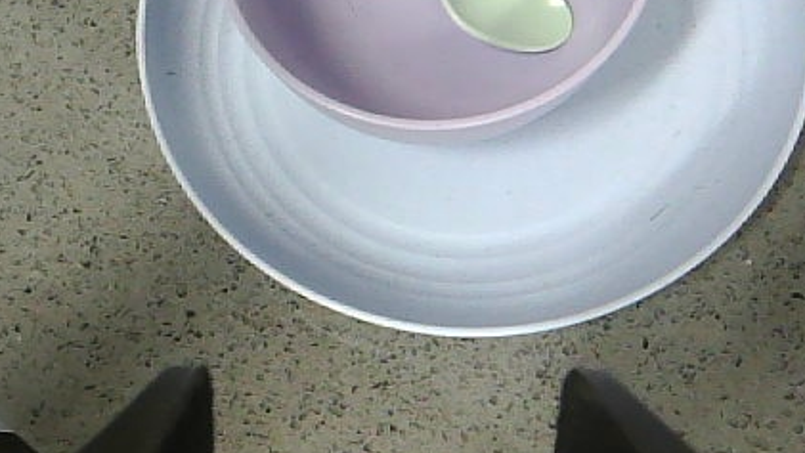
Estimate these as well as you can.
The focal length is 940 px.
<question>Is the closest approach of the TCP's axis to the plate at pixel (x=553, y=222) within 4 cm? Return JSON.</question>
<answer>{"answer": false}</answer>
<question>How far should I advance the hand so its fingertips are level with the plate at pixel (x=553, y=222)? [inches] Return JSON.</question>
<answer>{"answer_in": 7.4}</answer>
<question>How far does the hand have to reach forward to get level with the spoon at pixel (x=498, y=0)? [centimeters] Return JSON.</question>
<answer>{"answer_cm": 22.3}</answer>
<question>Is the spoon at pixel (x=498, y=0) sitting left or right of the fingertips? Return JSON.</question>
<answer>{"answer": "right"}</answer>
